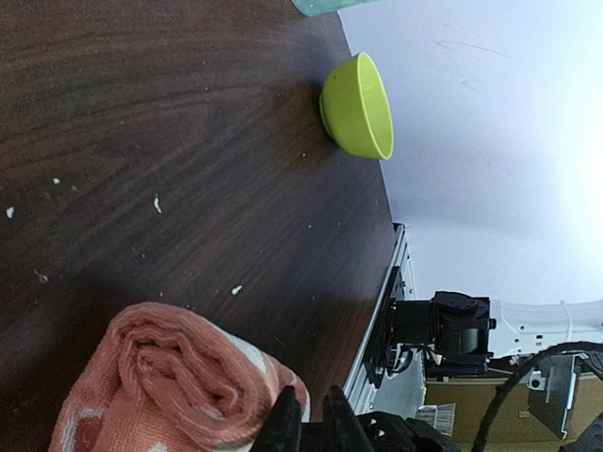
What is the separation between the fingertips and the peach towel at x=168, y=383? Use millimeters. Digits only.
48
